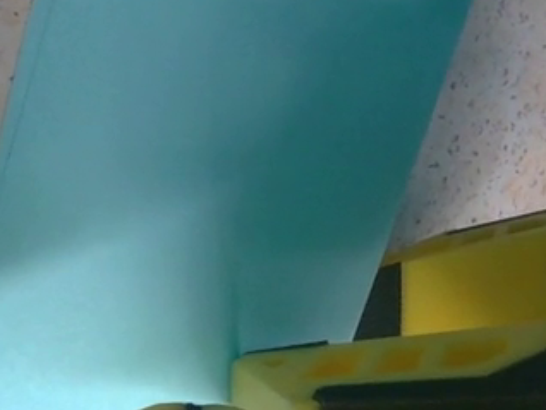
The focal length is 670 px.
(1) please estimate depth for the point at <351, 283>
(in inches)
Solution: 6.2 in
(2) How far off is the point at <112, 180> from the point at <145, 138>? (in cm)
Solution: 1.0 cm
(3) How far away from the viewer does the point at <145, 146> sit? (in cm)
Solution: 11.9 cm
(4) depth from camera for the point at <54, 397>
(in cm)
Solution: 12.1 cm
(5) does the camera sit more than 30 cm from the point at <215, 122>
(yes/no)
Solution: no
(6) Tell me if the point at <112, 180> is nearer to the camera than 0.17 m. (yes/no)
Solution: yes
